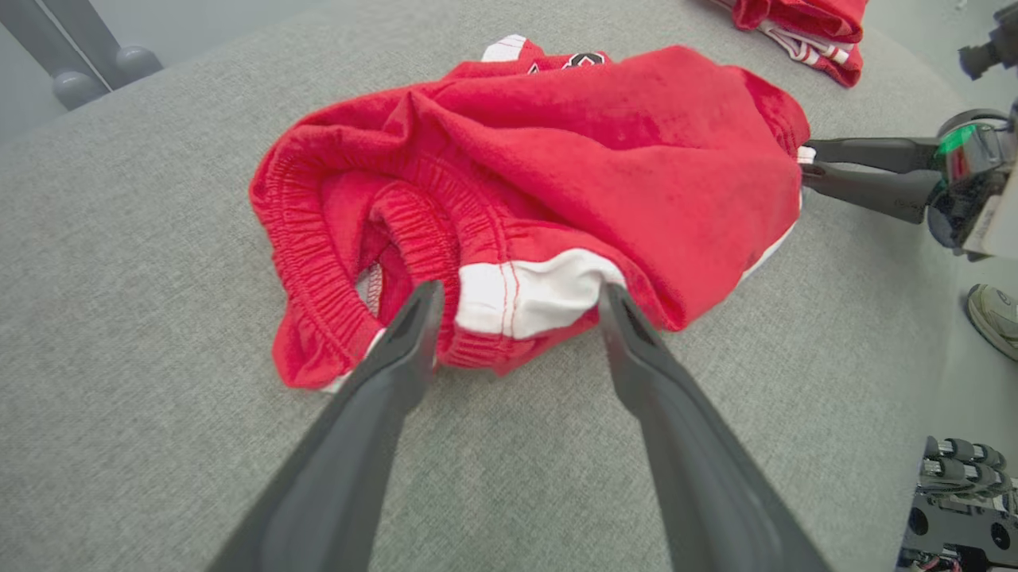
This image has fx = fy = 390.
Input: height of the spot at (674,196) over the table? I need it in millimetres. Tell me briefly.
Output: Its height is 50 mm.
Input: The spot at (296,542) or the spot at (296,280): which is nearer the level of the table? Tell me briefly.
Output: The spot at (296,280) is lower.
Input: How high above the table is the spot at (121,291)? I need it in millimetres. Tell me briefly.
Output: Its height is 0 mm.
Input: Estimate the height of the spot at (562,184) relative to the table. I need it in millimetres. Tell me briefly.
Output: It's 64 mm up.
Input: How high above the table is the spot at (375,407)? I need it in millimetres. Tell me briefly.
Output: Its height is 81 mm.
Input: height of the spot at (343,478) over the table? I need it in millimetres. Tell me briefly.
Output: Its height is 87 mm.
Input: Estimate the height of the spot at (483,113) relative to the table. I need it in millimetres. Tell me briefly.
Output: It's 57 mm up.
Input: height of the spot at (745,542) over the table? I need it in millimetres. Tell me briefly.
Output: It's 101 mm up.
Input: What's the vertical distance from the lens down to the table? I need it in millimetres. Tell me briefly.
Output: The camera is at 157 mm.
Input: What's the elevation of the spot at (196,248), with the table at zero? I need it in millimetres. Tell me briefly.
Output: It's 0 mm up.
